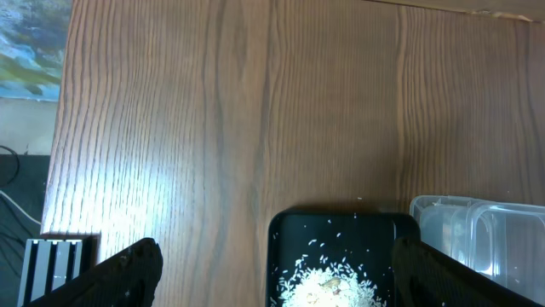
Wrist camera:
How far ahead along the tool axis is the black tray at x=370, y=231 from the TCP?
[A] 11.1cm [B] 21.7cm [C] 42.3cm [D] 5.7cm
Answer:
[B] 21.7cm
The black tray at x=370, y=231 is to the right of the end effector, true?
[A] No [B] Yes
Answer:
[B] Yes
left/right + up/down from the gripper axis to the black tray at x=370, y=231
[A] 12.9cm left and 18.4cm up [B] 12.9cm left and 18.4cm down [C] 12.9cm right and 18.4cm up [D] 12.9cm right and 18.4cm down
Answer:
[D] 12.9cm right and 18.4cm down
